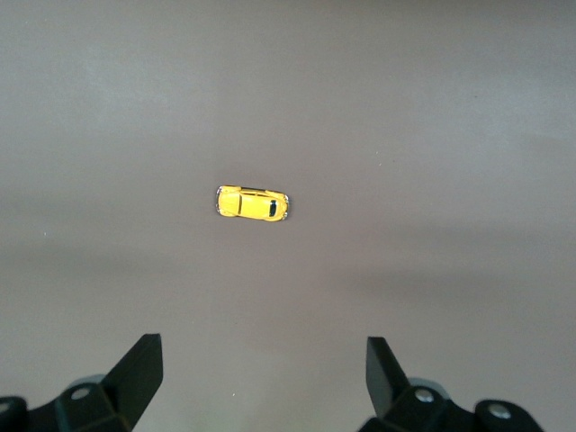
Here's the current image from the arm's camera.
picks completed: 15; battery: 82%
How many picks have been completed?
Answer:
15 picks
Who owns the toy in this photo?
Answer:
Can't tell from the photo
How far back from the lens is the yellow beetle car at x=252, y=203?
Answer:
0.521m
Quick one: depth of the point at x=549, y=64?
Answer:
0.501m
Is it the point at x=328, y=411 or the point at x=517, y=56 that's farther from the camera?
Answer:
The point at x=328, y=411
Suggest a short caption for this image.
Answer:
Yellow toy car below a gripper
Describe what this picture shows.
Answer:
A small yellow toy car sits on a plain grey surface, with two black gripper fingers at the bottom edge of the view.
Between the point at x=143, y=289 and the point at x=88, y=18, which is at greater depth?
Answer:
The point at x=143, y=289
